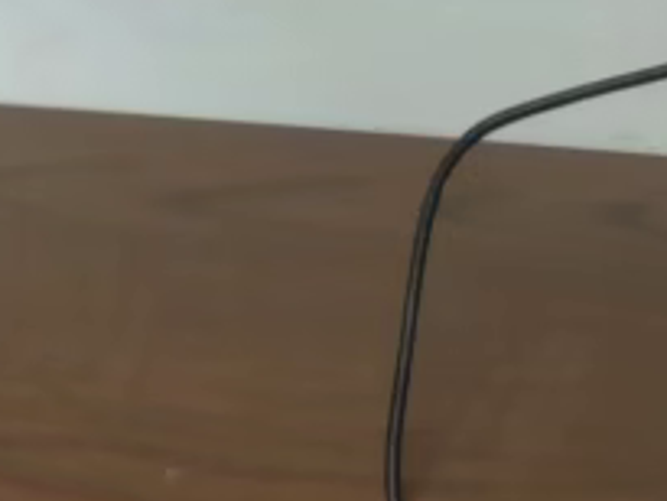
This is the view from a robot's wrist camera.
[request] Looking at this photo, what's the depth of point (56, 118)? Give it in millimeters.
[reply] Looks like 619 mm.
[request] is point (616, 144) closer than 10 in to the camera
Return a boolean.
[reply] False
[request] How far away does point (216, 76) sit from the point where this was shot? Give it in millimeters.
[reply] Depth: 612 mm.
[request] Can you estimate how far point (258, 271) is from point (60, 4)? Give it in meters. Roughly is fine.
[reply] Estimated: 0.23 m.
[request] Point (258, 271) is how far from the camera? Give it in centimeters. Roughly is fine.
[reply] I'd estimate 47 cm.
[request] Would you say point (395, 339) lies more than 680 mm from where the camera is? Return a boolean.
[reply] False
